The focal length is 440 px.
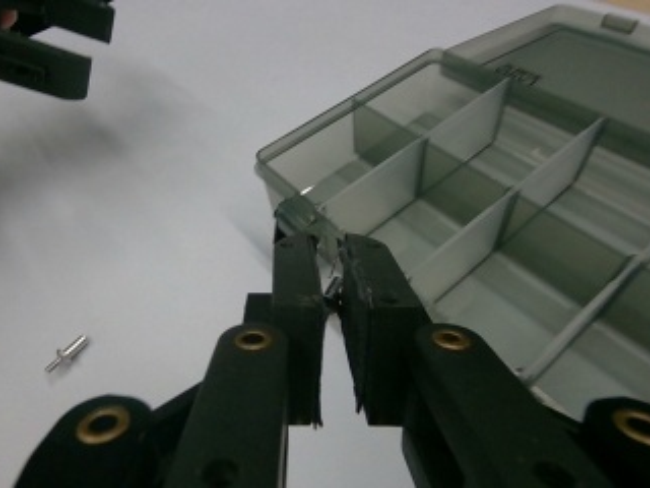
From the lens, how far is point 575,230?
0.171 metres

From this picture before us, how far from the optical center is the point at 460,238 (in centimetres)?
17.5

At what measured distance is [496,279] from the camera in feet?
0.678

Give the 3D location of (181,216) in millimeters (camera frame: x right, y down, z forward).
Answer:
(-83, -16, 249)

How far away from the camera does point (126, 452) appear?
50 millimetres

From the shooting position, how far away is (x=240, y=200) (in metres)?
0.253

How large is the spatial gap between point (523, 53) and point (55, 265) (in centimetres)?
31.9

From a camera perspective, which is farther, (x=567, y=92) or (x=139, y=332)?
(x=567, y=92)

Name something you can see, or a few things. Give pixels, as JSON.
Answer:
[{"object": "small metal pin", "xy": [330, 287]}]

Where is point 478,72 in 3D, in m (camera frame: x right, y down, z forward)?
(0.082, -0.093, 0.245)

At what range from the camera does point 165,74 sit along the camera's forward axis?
1.142ft

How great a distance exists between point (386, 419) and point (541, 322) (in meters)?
0.138

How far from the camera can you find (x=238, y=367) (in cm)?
6.3

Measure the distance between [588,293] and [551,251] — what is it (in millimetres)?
22

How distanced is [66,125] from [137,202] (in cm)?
11.8

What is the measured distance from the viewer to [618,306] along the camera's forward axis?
18.2cm

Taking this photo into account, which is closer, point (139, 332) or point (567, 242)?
point (567, 242)

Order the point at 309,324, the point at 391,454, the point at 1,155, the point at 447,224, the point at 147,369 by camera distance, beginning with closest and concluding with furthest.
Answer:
the point at 309,324 < the point at 391,454 < the point at 147,369 < the point at 447,224 < the point at 1,155
